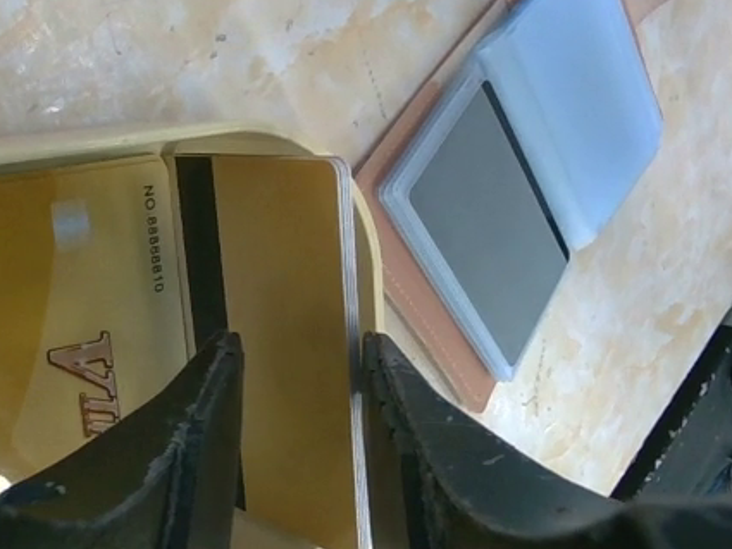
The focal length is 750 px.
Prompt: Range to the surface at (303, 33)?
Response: 198 millimetres

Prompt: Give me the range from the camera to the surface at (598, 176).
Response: 287 millimetres

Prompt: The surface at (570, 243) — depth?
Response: 287 millimetres

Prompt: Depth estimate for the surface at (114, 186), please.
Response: 152 millimetres

